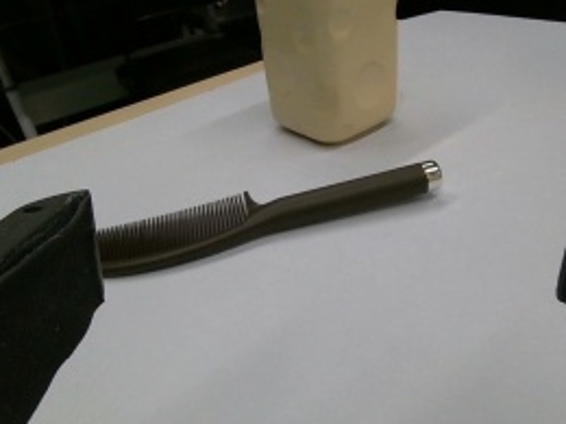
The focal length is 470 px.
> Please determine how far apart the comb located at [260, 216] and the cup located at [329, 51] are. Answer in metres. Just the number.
0.124
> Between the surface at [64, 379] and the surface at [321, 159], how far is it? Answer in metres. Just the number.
0.214
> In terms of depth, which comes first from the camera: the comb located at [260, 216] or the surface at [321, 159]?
comb located at [260, 216]
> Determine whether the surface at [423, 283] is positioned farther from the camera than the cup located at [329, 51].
Nope
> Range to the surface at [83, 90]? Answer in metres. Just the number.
1.609
